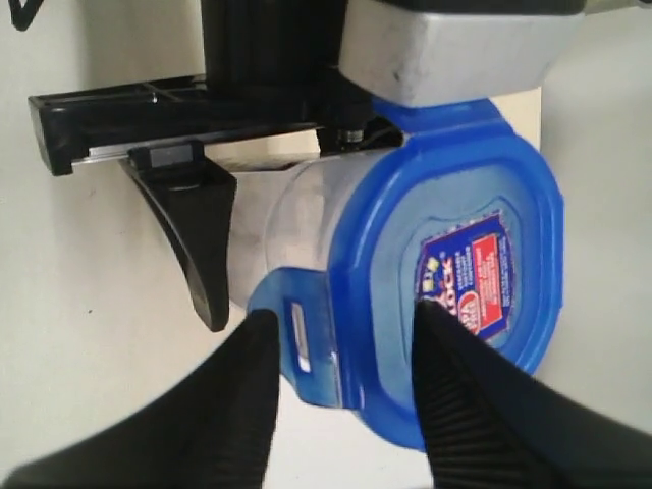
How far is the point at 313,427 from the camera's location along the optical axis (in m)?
0.331

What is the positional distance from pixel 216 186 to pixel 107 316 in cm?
14.0

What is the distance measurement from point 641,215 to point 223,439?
0.458m

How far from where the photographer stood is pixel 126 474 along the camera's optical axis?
2.06 inches

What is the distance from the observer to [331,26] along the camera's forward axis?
140 millimetres

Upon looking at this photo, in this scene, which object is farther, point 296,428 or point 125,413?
point 296,428

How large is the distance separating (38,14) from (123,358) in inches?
6.56

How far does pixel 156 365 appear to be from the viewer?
272mm

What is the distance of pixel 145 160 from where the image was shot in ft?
0.457

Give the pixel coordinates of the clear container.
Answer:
[285,224]

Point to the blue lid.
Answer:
(448, 255)

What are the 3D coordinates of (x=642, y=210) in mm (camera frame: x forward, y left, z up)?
(427, -267, 12)

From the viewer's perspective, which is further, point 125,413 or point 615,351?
point 615,351

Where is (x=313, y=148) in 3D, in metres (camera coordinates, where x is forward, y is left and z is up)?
(0.313, 0.007, 0.048)

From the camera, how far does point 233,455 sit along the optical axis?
74 millimetres

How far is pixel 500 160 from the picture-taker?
5.57 inches

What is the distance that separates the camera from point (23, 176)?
22.3cm

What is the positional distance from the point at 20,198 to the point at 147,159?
0.392 ft

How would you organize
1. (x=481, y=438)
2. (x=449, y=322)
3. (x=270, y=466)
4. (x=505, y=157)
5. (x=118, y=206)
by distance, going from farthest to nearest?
(x=270, y=466)
(x=118, y=206)
(x=505, y=157)
(x=449, y=322)
(x=481, y=438)
